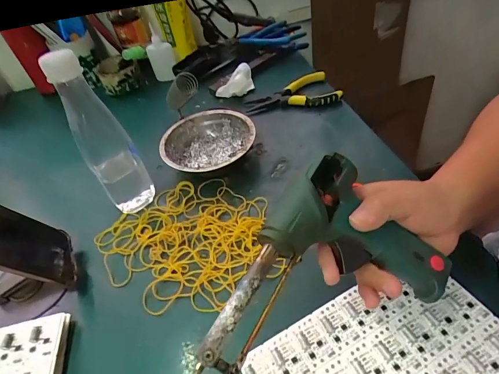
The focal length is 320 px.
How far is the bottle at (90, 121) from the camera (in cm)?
35.8
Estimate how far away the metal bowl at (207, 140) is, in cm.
45.5
